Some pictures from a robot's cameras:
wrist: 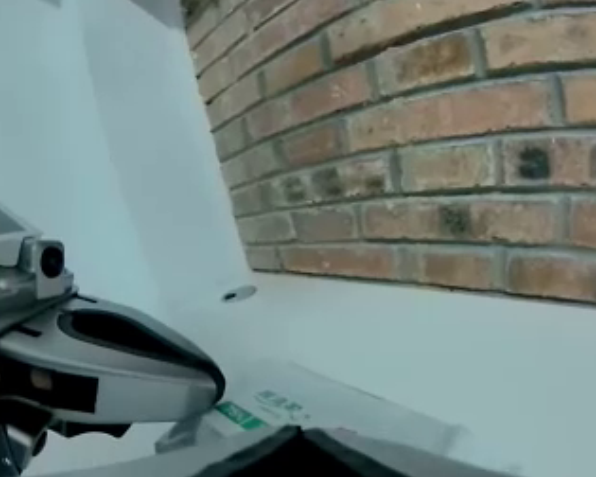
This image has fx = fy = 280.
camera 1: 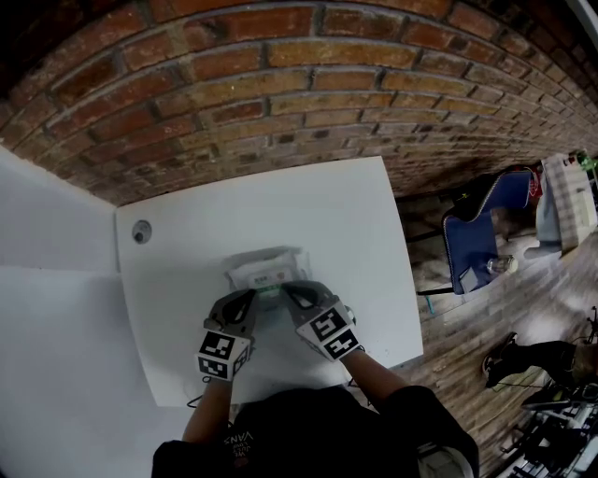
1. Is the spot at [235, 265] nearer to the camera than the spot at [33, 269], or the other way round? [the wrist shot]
The spot at [33, 269] is in front.
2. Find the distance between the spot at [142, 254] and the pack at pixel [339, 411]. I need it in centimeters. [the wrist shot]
roughly 48.9 cm
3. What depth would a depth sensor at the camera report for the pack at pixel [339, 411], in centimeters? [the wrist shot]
11.4 cm, roughly.
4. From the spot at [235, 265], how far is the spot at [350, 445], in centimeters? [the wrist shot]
Approximately 55.0 cm.
